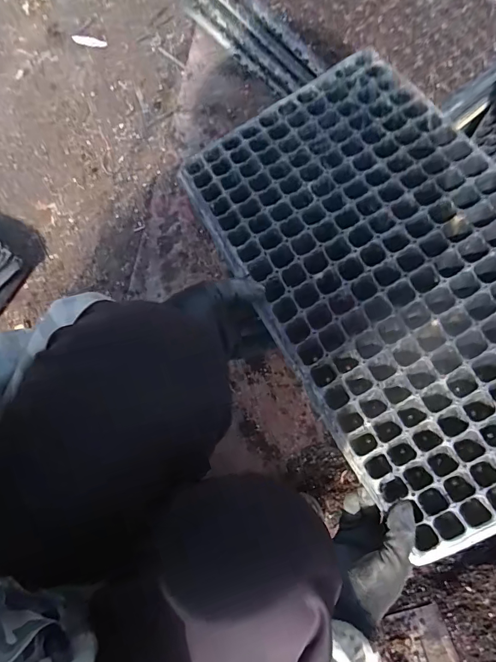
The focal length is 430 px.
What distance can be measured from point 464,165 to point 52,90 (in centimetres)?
84.3

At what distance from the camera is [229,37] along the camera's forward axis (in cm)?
92.1

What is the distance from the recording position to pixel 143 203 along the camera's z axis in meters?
0.846

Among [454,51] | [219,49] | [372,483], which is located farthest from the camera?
[219,49]

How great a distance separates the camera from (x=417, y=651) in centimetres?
48.8

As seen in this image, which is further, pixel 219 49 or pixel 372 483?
pixel 219 49

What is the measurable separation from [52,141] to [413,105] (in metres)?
0.694

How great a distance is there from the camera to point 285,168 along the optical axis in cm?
54.3

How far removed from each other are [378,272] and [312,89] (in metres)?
0.269

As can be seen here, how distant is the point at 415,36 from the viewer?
2.464 feet

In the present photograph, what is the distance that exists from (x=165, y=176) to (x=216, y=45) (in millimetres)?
285

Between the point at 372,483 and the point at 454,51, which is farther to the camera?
the point at 454,51

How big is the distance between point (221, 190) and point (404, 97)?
227 millimetres

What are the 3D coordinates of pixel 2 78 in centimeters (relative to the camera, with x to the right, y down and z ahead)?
(-46.8, -45.4, 102.7)

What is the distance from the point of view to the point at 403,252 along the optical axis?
1.459 feet

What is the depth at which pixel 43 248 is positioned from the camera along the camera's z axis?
84.3 cm

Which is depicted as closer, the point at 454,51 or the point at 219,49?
the point at 454,51

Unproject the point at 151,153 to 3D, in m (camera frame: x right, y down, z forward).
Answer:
(-0.164, -0.289, 0.899)

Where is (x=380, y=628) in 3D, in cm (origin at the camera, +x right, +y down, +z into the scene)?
(18.8, 42.0, 51.1)

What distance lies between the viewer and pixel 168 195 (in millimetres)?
841

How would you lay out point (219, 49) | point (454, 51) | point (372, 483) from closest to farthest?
point (372, 483), point (454, 51), point (219, 49)

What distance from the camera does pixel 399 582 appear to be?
32.8cm

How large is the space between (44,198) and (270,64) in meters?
0.462
